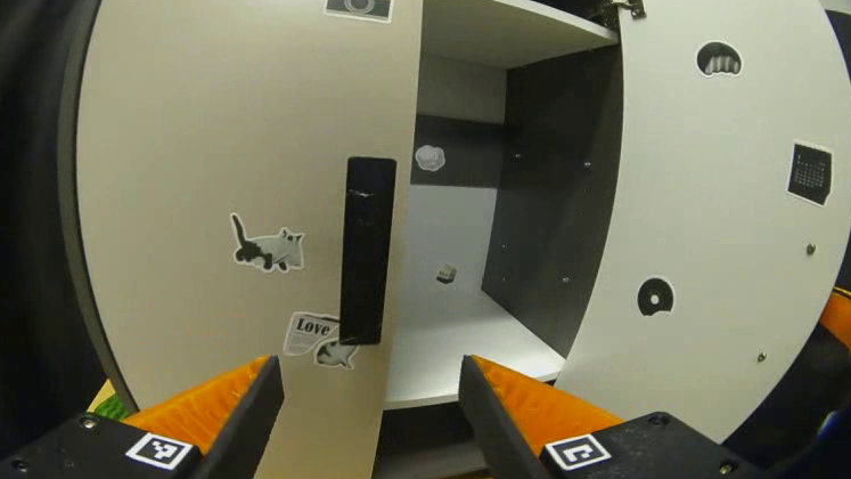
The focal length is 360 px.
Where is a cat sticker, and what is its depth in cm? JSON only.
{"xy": [269, 253], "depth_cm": 25.0}
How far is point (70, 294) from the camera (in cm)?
53.1
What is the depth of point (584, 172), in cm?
36.6
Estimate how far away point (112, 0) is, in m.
0.177
